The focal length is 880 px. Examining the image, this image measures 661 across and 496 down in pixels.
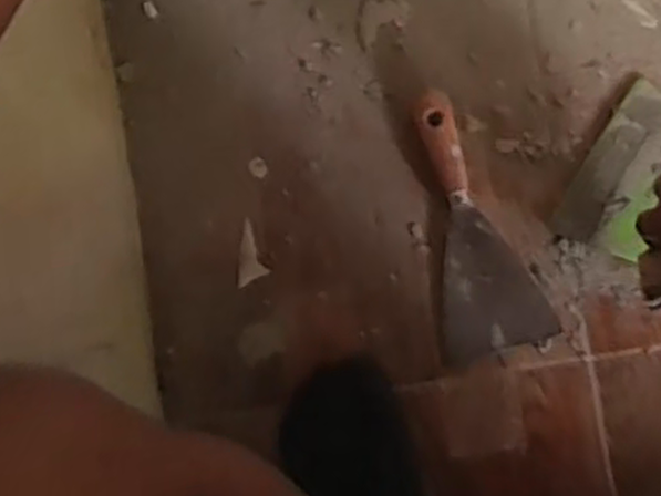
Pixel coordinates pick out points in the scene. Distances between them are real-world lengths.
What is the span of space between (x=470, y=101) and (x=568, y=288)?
0.16m

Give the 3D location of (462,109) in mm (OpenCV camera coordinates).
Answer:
(100, -106, 664)

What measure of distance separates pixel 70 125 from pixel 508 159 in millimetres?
316

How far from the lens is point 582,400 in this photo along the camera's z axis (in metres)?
0.65

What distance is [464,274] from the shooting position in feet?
2.16

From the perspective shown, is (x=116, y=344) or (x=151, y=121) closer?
(x=116, y=344)

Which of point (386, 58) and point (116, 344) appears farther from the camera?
point (386, 58)

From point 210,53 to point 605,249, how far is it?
339 millimetres

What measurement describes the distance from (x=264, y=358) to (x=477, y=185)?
0.694 ft

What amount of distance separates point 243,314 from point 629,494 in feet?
1.05

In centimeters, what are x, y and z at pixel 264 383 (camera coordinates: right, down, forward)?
(-5.1, 10.5, 68.1)

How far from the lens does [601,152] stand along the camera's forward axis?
2.121 ft

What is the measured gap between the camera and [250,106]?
69.0 cm

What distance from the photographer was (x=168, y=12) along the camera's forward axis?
701 millimetres

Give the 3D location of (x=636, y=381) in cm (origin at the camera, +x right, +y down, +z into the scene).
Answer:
(22.8, 9.9, 64.5)

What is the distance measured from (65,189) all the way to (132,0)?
8.41 inches

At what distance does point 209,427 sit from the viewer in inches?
26.89

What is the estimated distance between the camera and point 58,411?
29.5 cm

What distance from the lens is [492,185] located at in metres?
0.66

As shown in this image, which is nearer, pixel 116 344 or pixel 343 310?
pixel 116 344

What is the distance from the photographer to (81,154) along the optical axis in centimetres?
59.6
